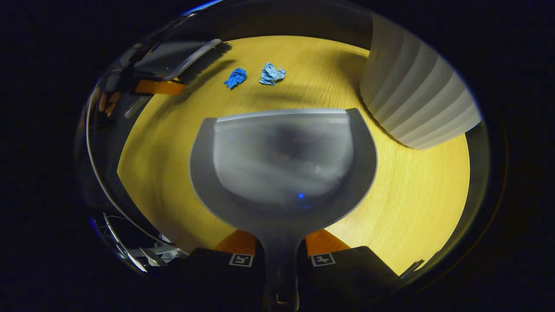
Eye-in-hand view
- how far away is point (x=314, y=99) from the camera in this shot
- 0.180 m
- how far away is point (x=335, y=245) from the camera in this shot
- 0.078 m
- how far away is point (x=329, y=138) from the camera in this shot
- 0.153 m
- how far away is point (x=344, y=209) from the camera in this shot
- 0.105 m
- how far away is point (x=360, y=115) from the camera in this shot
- 0.133 m
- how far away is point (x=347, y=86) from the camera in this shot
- 0.182 m
